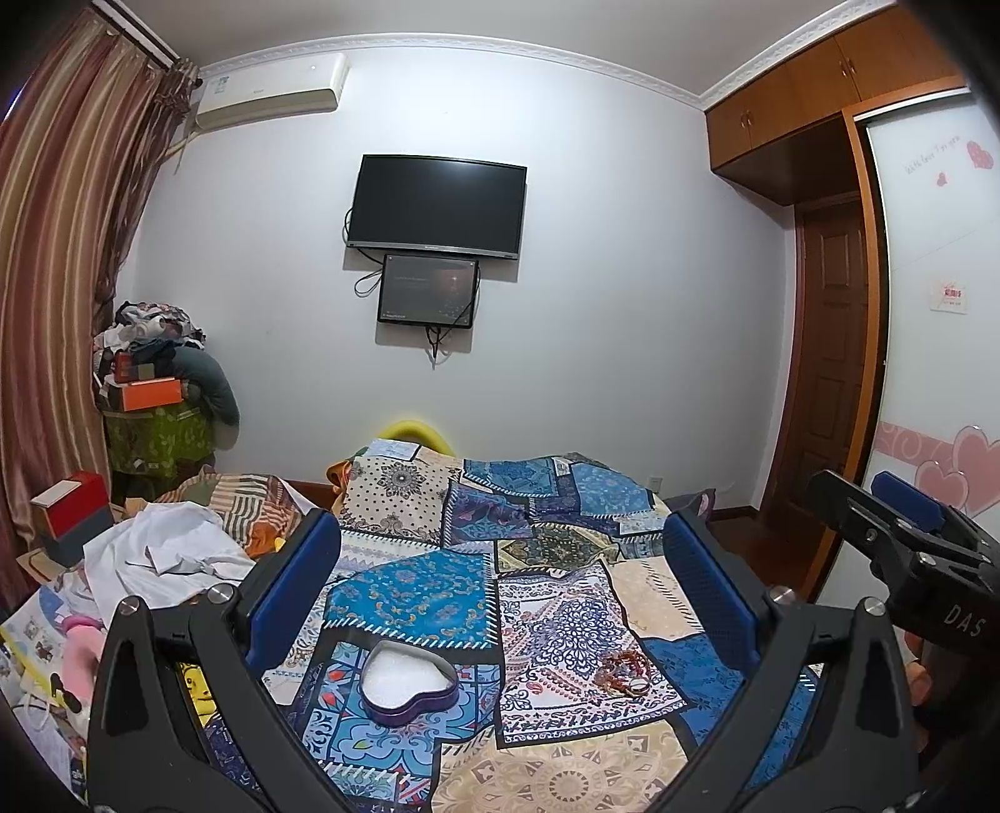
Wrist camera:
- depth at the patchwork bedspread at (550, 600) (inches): 18.8
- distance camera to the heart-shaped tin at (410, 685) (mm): 299
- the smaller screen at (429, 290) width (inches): 15.8
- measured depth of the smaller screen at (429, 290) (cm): 150.1
